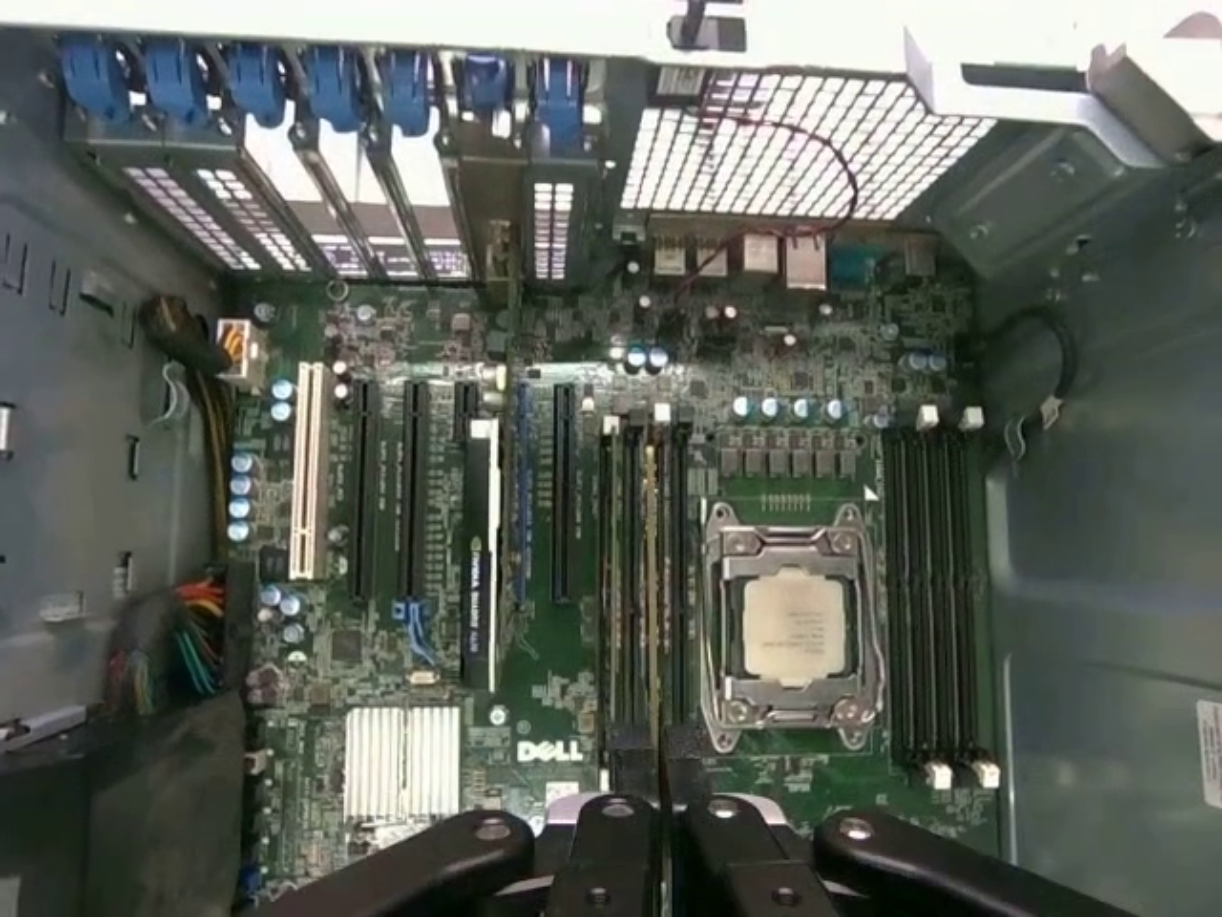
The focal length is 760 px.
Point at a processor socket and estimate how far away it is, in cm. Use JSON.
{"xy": [787, 629], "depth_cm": 31.3}
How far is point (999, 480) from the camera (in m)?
0.331
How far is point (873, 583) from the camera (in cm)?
32.5
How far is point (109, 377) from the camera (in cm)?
23.3
